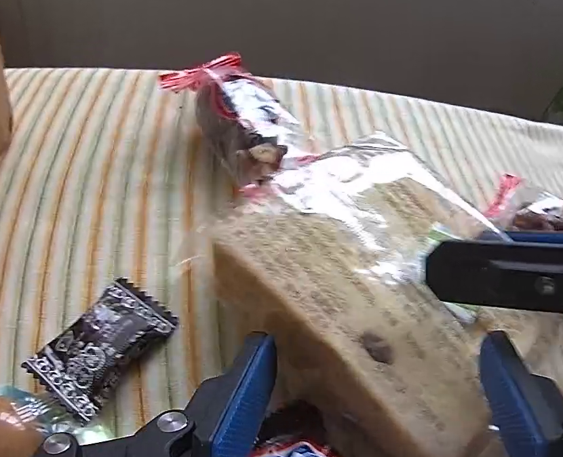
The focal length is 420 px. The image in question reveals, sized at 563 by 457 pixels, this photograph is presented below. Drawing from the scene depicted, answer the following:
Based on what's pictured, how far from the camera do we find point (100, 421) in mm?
108

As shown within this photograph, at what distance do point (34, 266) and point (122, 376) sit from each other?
0.056 m

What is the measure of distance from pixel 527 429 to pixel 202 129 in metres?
0.168

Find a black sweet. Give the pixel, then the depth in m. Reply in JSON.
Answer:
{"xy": [101, 358], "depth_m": 0.116}

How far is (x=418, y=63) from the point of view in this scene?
657 mm

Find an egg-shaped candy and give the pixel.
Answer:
(3, 443)

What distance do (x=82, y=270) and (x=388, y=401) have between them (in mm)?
115

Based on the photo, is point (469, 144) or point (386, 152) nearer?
point (386, 152)

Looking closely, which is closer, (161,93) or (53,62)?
(161,93)

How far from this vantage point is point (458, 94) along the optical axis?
721 mm

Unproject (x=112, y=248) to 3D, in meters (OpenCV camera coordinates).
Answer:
(-0.065, 0.007, 0.151)

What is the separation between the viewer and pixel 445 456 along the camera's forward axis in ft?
0.317

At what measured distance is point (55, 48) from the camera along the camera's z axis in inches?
21.77

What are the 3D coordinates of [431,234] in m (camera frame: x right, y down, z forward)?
(0.050, 0.002, 0.133)

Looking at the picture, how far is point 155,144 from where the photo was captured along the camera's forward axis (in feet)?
0.610

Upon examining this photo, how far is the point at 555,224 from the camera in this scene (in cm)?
15.8

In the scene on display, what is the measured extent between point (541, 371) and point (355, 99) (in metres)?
0.180

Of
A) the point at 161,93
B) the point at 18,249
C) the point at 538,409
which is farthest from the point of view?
the point at 161,93

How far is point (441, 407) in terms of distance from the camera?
103 millimetres
